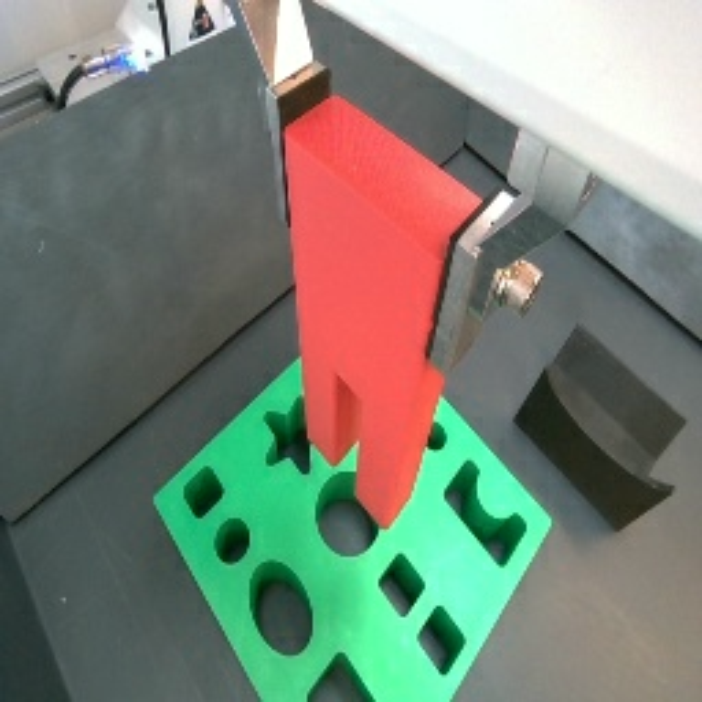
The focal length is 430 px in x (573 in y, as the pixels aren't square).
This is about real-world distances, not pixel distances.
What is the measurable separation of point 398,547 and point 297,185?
0.25 metres

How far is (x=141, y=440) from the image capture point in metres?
0.41

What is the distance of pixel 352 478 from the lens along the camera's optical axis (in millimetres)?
367

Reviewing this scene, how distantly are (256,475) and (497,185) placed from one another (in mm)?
463

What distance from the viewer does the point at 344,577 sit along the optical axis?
0.32 m

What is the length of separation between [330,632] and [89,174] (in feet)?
1.13

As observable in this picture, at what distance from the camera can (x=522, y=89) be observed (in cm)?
7.0

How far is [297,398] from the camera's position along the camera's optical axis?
15.25 inches

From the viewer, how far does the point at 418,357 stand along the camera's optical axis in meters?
0.14

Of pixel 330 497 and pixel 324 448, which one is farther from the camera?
pixel 330 497

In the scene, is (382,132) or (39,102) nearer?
(382,132)

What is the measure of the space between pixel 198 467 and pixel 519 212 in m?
0.31

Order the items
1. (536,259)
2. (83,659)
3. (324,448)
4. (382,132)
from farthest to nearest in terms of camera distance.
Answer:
(536,259) → (83,659) → (324,448) → (382,132)

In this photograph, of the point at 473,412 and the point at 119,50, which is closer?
the point at 473,412

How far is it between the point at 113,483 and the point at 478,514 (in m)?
0.33

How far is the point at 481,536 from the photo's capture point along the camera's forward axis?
0.38m

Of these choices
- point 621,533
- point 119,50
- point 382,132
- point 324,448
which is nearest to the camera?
point 382,132

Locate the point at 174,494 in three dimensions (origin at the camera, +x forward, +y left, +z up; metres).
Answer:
(0.341, 0.134, -0.084)

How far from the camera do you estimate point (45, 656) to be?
0.32 meters

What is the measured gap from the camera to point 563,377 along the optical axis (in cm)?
46.5

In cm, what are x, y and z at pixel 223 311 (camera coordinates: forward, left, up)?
(45.9, 12.7, 3.4)

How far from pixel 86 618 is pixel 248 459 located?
16.1cm

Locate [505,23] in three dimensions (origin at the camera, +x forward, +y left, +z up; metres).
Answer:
(0.069, -0.026, 0.040)
